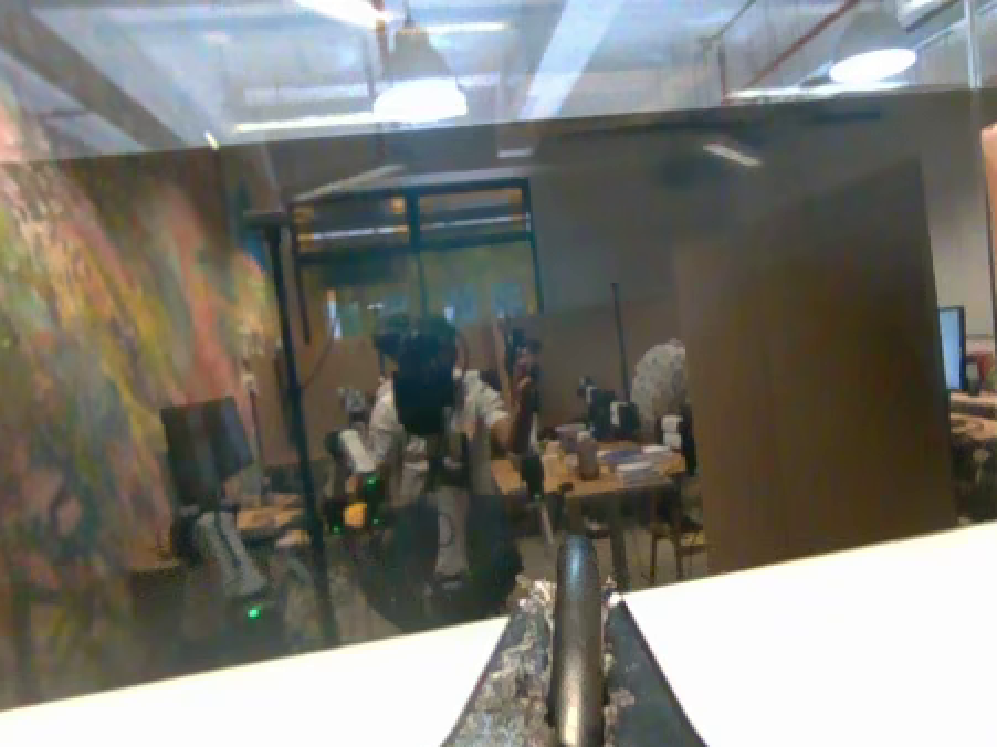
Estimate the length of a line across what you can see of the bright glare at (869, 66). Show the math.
Physical span ≈ 9.4 cm
Opposite edges: (829, 75), (916, 57)
Apparent span = √((916 - 829)² + (75 - 57)²) = 89 px
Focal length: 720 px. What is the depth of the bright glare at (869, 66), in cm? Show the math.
Depth = focal length × physical span / apparent span = 720 × 9.4 / 89 = 76.0 cm
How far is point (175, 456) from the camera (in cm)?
64.9
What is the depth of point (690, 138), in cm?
72.7
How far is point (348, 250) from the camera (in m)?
0.677
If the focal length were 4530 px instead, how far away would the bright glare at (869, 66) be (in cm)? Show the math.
Depth = focal length × physical span / apparent span = 4530 × 9.4 / 89 = 478.4 cm
